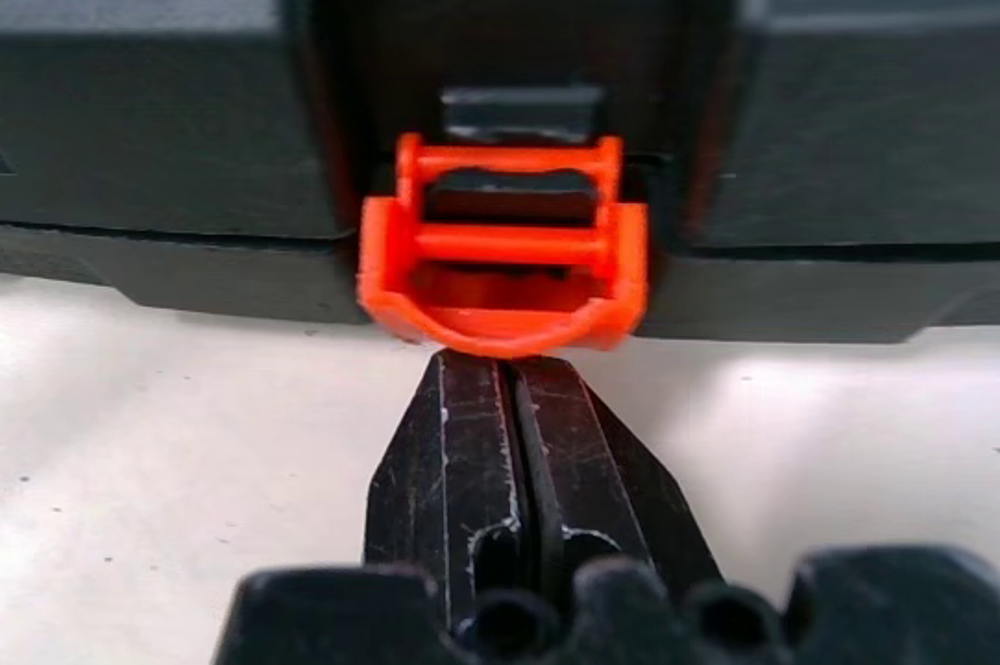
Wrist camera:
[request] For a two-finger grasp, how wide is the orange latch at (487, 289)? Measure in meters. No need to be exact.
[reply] Looks like 0.03 meters.
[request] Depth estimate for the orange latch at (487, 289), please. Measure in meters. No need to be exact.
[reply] That's 0.09 meters.
